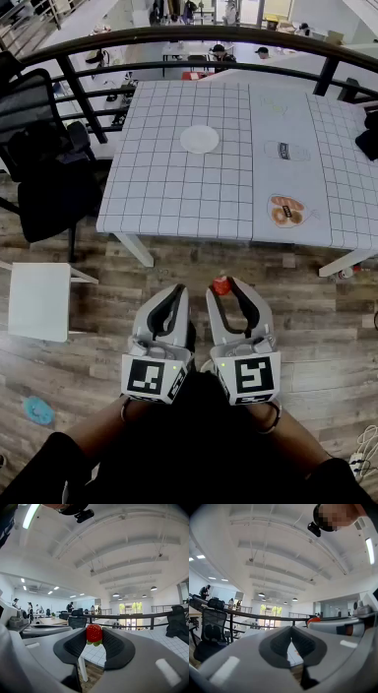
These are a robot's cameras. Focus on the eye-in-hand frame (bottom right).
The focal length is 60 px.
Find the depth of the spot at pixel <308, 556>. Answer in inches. ~82.3 inches.
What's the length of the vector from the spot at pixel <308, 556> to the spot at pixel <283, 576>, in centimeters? ~250.8 centimeters.
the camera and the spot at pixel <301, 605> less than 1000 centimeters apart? Yes.
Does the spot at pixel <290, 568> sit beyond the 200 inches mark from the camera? No.
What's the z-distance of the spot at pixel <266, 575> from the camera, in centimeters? ~429.0 centimeters.
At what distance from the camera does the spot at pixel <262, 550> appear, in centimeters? ~216.4 centimeters.
